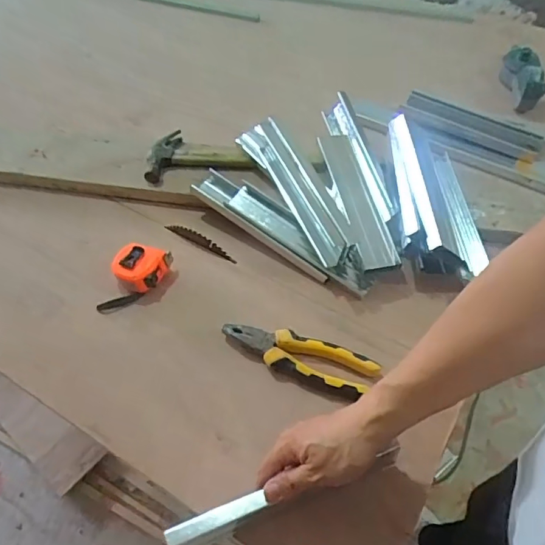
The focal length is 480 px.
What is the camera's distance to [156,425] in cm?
55.2

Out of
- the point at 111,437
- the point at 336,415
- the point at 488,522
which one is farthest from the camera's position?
the point at 488,522

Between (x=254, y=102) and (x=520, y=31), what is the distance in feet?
2.053

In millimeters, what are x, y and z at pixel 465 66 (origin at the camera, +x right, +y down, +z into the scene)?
(385, -412, 965)

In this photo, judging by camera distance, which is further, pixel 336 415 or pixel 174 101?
pixel 174 101

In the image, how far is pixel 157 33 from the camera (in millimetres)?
1016

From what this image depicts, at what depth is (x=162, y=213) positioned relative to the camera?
0.735m

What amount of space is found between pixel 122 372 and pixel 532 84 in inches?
32.24

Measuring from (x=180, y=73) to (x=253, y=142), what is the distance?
34.5cm

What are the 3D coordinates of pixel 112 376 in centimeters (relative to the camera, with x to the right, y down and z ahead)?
(-19.2, 12.5, 57.9)

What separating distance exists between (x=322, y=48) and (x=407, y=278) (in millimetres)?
688

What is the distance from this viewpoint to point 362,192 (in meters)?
0.684

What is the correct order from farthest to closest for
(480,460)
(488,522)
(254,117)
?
1. (480,460)
2. (488,522)
3. (254,117)

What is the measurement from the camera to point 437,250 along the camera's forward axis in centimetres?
59.2

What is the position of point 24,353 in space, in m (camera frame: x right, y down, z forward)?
(-0.308, 0.101, 0.598)

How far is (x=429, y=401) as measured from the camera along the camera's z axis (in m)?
0.408

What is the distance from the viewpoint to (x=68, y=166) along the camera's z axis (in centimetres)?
78.0

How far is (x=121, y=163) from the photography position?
30.37 inches

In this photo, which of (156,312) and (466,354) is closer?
(466,354)

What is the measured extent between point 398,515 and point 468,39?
38.55 inches

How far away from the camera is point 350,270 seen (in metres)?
0.659

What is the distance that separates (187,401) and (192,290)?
153 mm

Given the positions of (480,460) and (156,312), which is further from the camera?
(480,460)
